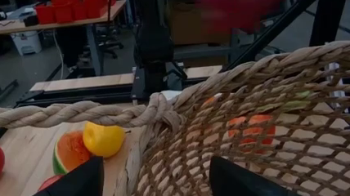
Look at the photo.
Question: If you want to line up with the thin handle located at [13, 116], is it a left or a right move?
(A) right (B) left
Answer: (B) left

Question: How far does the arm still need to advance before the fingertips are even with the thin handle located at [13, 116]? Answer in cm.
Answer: 1.7 centimetres

